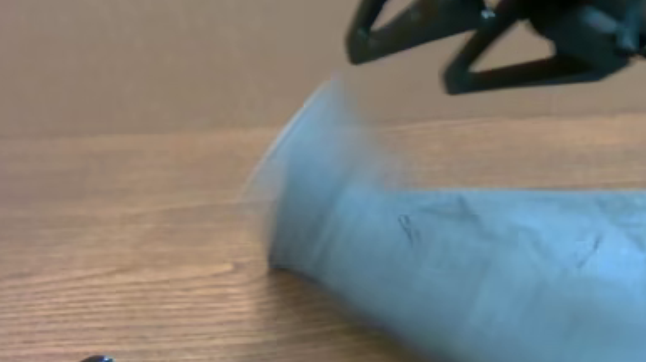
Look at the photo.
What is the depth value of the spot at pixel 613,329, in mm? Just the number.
282
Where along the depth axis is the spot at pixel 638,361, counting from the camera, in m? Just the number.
0.261
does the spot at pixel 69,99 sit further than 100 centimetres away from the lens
No.
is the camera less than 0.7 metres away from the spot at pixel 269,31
Yes.
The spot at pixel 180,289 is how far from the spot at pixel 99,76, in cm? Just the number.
31.8
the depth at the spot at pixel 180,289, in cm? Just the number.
38.2
